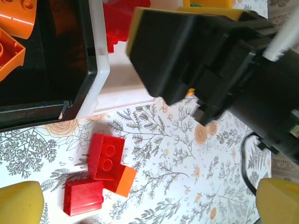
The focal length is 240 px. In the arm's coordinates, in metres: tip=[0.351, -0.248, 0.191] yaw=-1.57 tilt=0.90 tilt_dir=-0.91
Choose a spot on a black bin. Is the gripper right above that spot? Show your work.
Black bin: at (9, 115)
Spot straight below the gripper: (15, 148)
Error right in the image ≈ -0.016 m
Error up in the image ≈ 0.030 m
Image right, in the arm's axes = (cos(yaw), sin(yaw)) = (cos(-1.57), sin(-1.57)) = (0.001, -1.000)
Image up, in the arm's axes = (-sin(yaw), cos(yaw)) = (1.000, 0.001)
Move = error right × image right + error up × image up = -0.016 × (0.001, -1.000) + 0.030 × (1.000, 0.001) = (0.030, 0.016) m
Target = tip + move = (0.351, -0.248) + (0.030, 0.016) = (0.381, -0.232) m
Length of the move = √(0.030² + 0.016²) = 0.034 m
Lined up (within 0.02 m)? 0.034 ≥ 0.02, so no
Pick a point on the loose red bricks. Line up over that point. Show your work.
Loose red bricks: at (105, 158)
Spot straight below the gripper: (15, 148)
Error right in the image ≈ 0.085 m
Error up in the image ≈ -0.017 m
Image right, in the arm's axes = (cos(yaw), sin(yaw)) = (cos(-1.57), sin(-1.57)) = (0.001, -1.000)
Image up, in the arm's axes = (-sin(yaw), cos(yaw)) = (1.000, 0.001)
Move = error right × image right + error up × image up = 0.085 × (0.001, -1.000) + (-0.017) × (1.000, 0.001) = (-0.017, -0.085) m
Target = tip + move = (0.351, -0.248) + (-0.017, -0.085) = (0.334, -0.333) m
Length of the move = √((-0.017)² + (-0.085)²) = 0.087 m
Lined up to begin with (within 0.02 m)? 0.087 ≥ 0.02, so no
